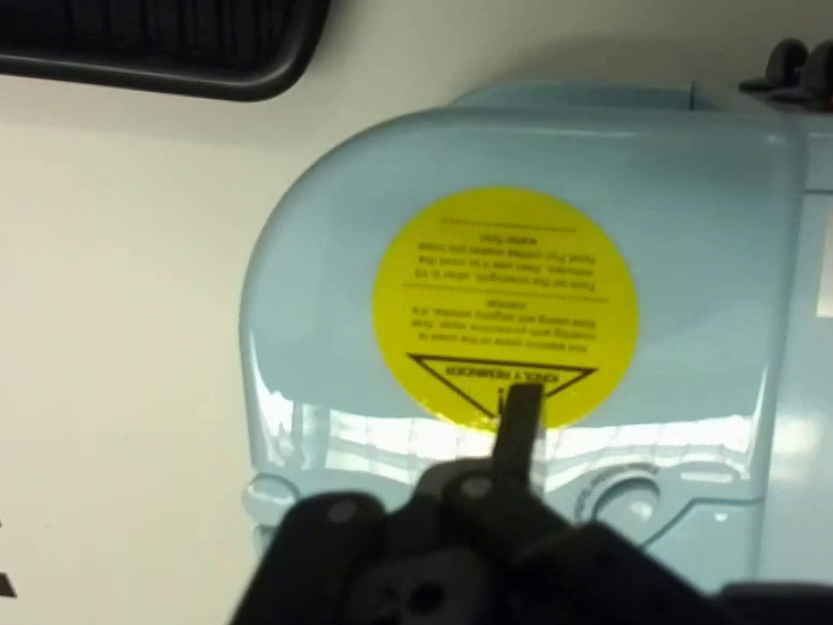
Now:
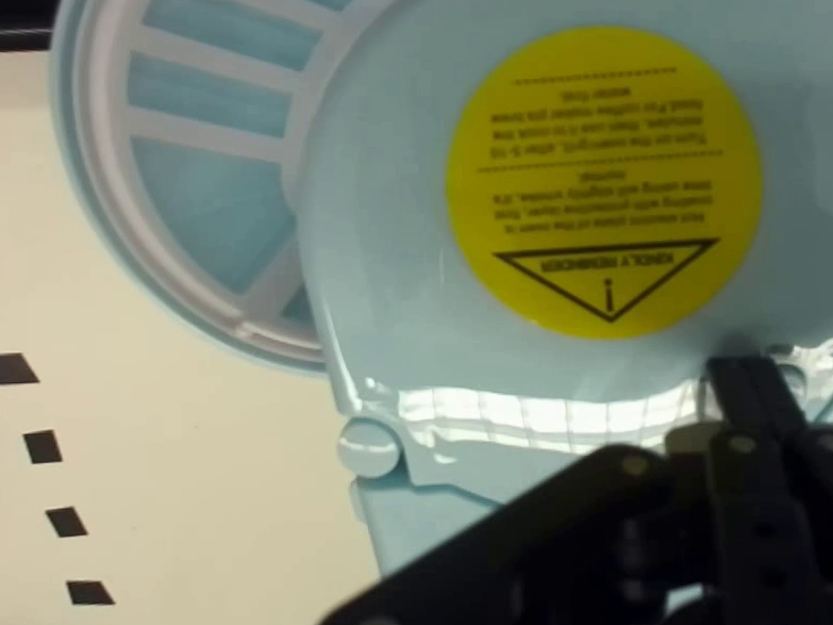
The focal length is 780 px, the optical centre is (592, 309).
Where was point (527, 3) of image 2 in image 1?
[459, 159]
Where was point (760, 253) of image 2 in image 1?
[631, 386]
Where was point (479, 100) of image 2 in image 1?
[410, 228]
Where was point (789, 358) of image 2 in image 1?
[648, 474]
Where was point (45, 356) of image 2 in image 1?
out of view
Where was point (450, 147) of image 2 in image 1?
[381, 262]
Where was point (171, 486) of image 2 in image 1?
[92, 489]
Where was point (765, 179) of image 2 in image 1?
[641, 327]
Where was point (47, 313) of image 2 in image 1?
out of view
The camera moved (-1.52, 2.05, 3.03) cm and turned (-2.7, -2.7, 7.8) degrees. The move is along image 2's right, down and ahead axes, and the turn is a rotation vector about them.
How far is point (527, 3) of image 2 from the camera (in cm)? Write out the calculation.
In image 1: (459, 159)
Lens distortion: small
Without the rotation = (459, 159) rotated by (2.7, 2.7, -7.8) degrees = (474, 139)
Shift in y = 139 - 3 = 136 px
Pixels from centre = 139 - 309 = -170 px
Depth = (focal length * move down - pixels from centre * move ahead) / shift = (780 * 2.05 - (-170) * 3.03) / 136 = (1599 - (-515.1)) / 136 = 2114.1 / 136 = 15.5 cm
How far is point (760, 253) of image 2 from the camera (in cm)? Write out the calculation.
In image 1: (631, 386)
Lens distortion: small
Without the rotation = (631, 386) rotated by (2.7, 2.7, -7.8) degrees = (675, 341)
Shift in y = 341 - 253 = 88 px
Pixels from centre = 341 - 309 = 32 px
Depth = (focal length * move down - pixels from centre * move ahead) / shift = (780 * 2.05 - 32 * 3.03) / 88 = (1599 - 96.96) / 88 = 1502.04 / 88 = 17.1 cm
